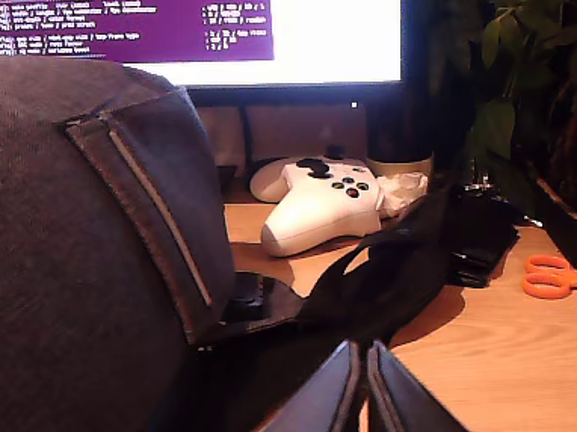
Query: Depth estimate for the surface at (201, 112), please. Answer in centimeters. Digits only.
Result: 65.7
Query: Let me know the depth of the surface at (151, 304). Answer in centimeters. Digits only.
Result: 30.9
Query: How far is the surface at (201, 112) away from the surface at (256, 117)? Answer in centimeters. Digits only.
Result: 5.1
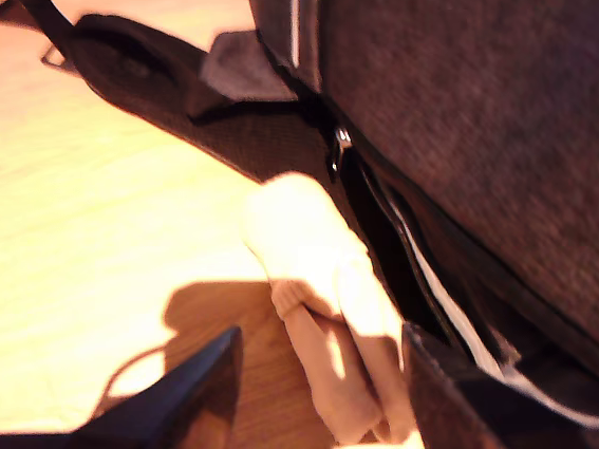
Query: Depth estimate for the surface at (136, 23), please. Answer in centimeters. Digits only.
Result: 37.8
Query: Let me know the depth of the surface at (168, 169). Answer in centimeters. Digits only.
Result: 34.0
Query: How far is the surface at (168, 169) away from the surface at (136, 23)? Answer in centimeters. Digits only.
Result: 12.7
